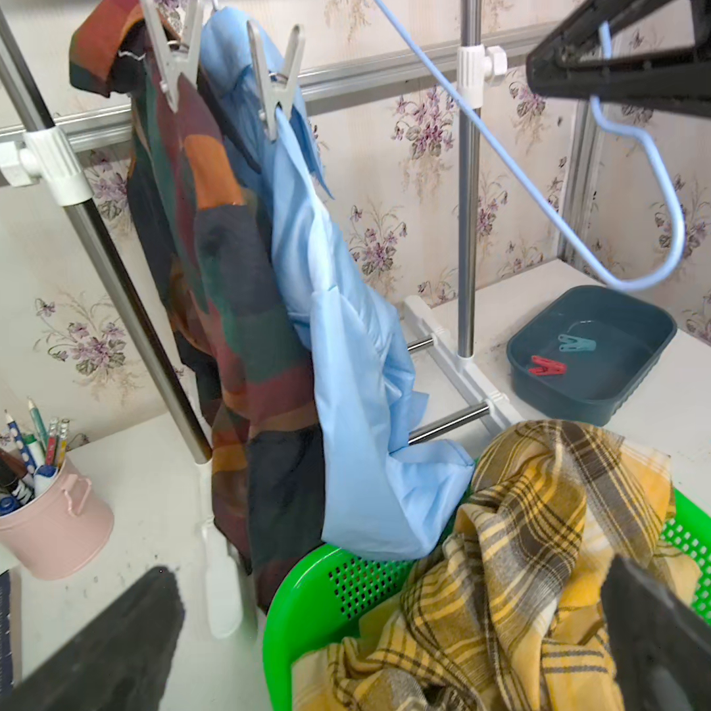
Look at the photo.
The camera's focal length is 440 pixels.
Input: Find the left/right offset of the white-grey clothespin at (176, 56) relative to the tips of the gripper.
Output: 114 mm to the left
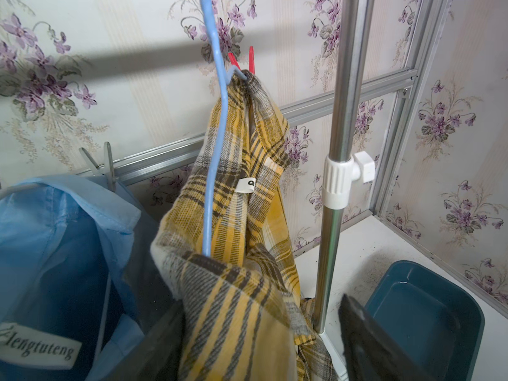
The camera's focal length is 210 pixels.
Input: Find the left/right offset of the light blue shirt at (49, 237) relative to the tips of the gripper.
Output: 144 mm to the left
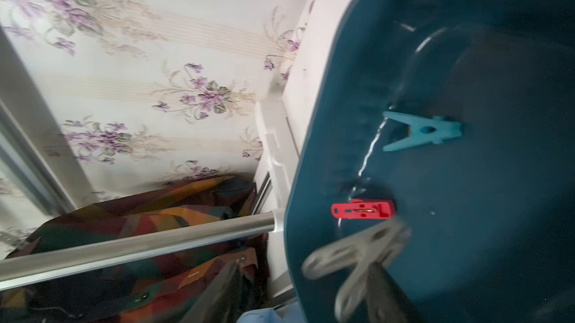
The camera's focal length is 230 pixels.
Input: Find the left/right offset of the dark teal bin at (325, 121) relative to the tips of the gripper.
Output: 19 mm to the right
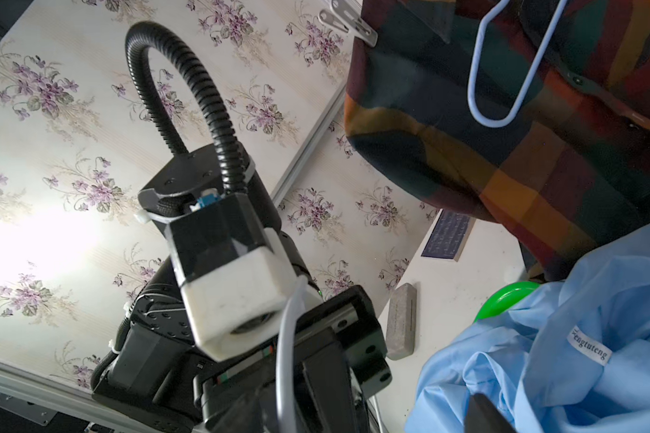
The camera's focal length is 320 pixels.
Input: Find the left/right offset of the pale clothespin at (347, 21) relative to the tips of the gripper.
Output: 14 mm to the left
